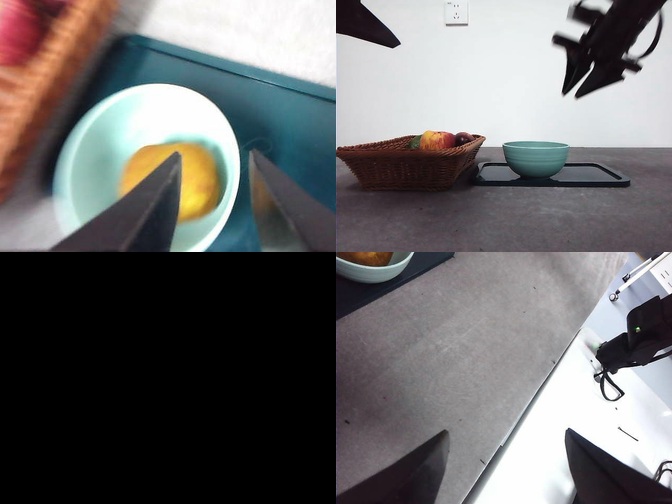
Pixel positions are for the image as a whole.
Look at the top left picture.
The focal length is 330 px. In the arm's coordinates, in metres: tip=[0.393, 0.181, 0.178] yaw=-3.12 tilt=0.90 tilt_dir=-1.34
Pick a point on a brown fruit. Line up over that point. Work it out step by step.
Brown fruit: pixel (199, 180)
Where the gripper would land: (261, 213)
Gap right in the picture ≈ -0.036 m
Gap up in the picture ≈ 0.016 m
Picture right, in the arm's axes = (cos(yaw), sin(yaw)) = (cos(-3.12), sin(-3.12)) = (-1.000, -0.022)
Picture up, in the arm's axes = (-sin(yaw), cos(yaw)) = (0.022, -1.000)
Move = gap right · picture right + gap up · picture up = -0.036 · (-1.000, -0.022) + 0.016 · (0.022, -1.000) = (0.036, -0.015) m
Target = tip + move = (0.393, 0.181) + (0.036, -0.015) = (0.429, 0.166) m
Length of the move = √(0.036² + (-0.015)²) = 0.039 m
Lined up to begin with (within 0.02 m)? 0.039 ≥ 0.02, so no
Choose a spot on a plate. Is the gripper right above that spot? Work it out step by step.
Plate: pixel (318, 127)
Where the gripper would land: (261, 213)
Gap right in the picture ≈ 0.049 m
Gap up in the picture ≈ 0.062 m
Picture right, in the arm's axes = (cos(yaw), sin(yaw)) = (cos(-3.12), sin(-3.12)) = (-1.000, -0.022)
Picture up, in the arm's axes = (-sin(yaw), cos(yaw)) = (0.022, -1.000)
Move = gap right · picture right + gap up · picture up = 0.049 · (-1.000, -0.022) + 0.062 · (0.022, -1.000) = (-0.048, -0.063) m
Target = tip + move = (0.393, 0.181) + (-0.048, -0.063) = (0.345, 0.118) m
Length of the move = √((-0.048)² + (-0.063)²) = 0.079 m
Lined up (within 0.02 m)? 0.079 ≥ 0.02, so no
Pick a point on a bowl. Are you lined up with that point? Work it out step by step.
Bowl: pixel (84, 149)
Where the gripper would land: (261, 213)
Gap right in the picture ≈ -0.118 m
Gap up in the picture ≈ 0.039 m
Picture right, in the arm's axes = (cos(yaw), sin(yaw)) = (cos(-3.12), sin(-3.12)) = (-1.000, -0.022)
Picture up, in the arm's axes = (-sin(yaw), cos(yaw)) = (0.022, -1.000)
Move = gap right · picture right + gap up · picture up = -0.118 · (-1.000, -0.022) + 0.039 · (0.022, -1.000) = (0.119, -0.036) m
Target = tip + move = (0.393, 0.181) + (0.119, -0.036) = (0.512, 0.145) m
Length of the move = √(0.119² + (-0.036)²) = 0.124 m
Lined up (within 0.02 m)? 0.124 ≥ 0.02, so no
